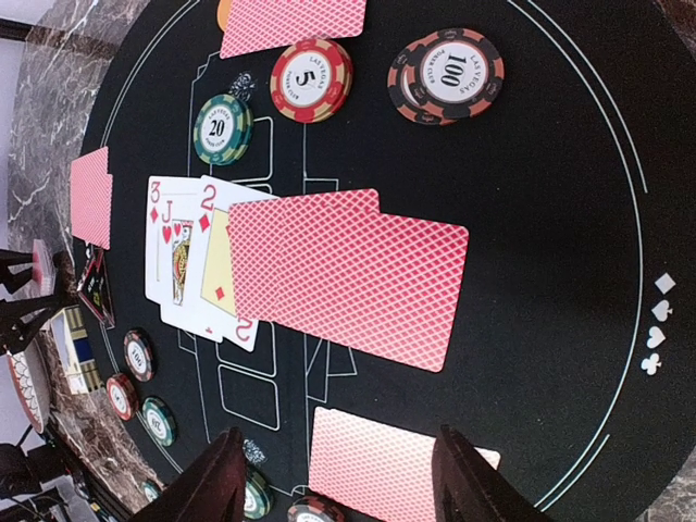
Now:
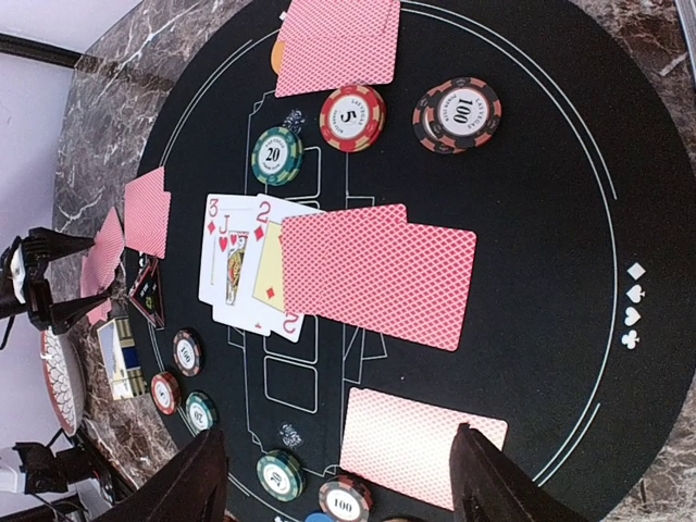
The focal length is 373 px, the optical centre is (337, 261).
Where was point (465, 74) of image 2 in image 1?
[457, 25]
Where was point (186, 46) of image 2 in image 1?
[130, 7]
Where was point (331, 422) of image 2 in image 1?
[295, 441]
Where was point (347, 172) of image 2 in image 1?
[305, 148]
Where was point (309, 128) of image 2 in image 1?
[259, 95]
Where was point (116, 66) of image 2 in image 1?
[63, 36]
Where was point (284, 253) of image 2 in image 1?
[233, 247]
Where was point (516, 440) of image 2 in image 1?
[509, 473]
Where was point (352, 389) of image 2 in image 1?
[318, 408]
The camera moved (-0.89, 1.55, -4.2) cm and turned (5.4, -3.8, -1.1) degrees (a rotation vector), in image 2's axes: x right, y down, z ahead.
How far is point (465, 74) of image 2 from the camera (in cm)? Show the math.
Match in image 1: (457, 25)
Lens distortion: too large to triangulate
Depth by eye ≈ 17.7 cm
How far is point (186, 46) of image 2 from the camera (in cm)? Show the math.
Match in image 1: (130, 7)
Lens distortion: too large to triangulate
Depth by eye ≈ 31.9 cm
